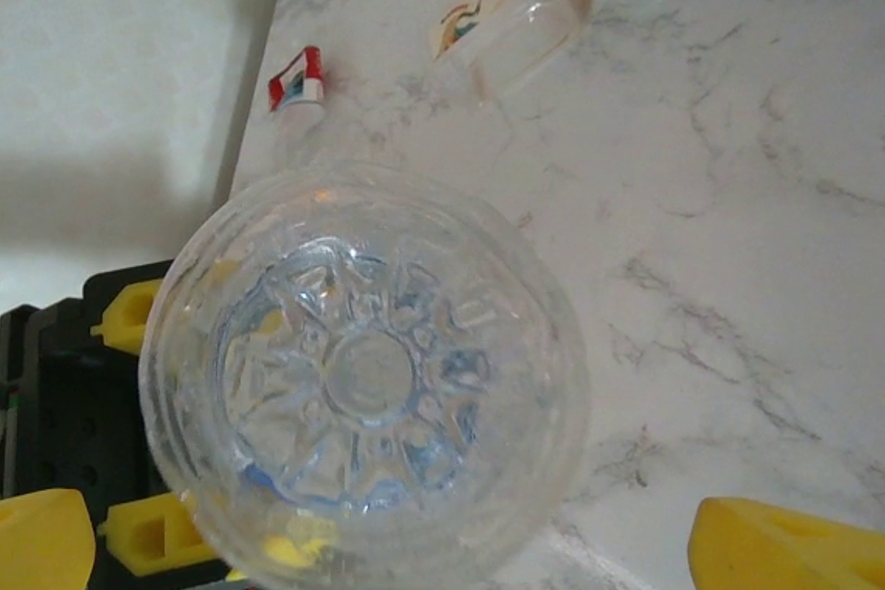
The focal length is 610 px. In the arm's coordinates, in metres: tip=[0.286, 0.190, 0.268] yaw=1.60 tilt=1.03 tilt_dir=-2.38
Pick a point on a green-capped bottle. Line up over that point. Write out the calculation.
Green-capped bottle: pixel (528, 13)
Spot straight below the gripper: (842, 478)
Offset right in the picture ≈ -0.109 m
Offset up in the picture ≈ 0.272 m
Picture right, in the arm's axes = (cos(yaw), sin(yaw)) = (cos(1.60), sin(1.60)) = (-0.029, 1.000)
Picture up, in the arm's axes = (-sin(yaw), cos(yaw)) = (-1.000, -0.029)
Move = offset right × picture right + offset up × picture up = -0.109 × (-0.029, 1.000) + 0.272 × (-1.000, -0.029) = (-0.269, -0.117) m
New position = tip + move = (0.286, 0.190) + (-0.269, -0.117) = (0.017, 0.073) m
Length of the move = √((-0.269)² + (-0.117)²) = 0.293 m
Lined up already (within 0.02 m)? 0.293 ≥ 0.02, so no
